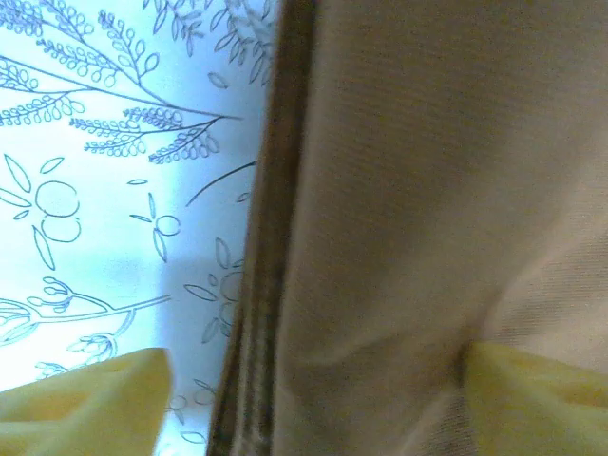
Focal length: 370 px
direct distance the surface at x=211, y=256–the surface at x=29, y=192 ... 5 centimeters
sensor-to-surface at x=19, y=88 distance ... 9 centimeters
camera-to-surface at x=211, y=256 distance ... 12 centimeters
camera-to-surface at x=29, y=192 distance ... 10 centimeters
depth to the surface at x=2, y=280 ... 10 centimeters
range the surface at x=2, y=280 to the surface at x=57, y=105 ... 5 centimeters
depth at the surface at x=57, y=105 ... 9 centimeters
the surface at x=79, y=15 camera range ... 9 centimeters
